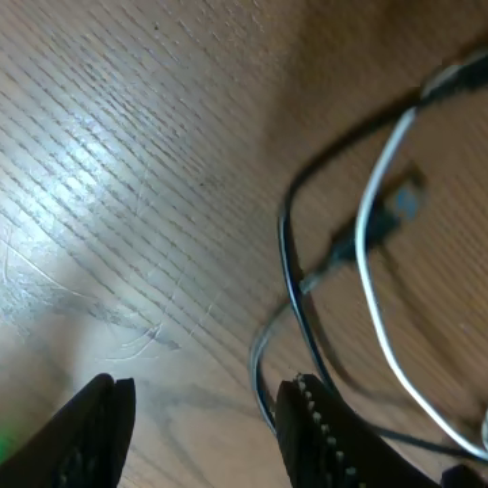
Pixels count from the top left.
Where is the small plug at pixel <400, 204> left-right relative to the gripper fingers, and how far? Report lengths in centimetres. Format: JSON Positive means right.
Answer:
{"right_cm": 7.9}
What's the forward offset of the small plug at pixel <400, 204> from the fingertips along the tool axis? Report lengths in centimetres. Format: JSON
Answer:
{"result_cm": 9.6}
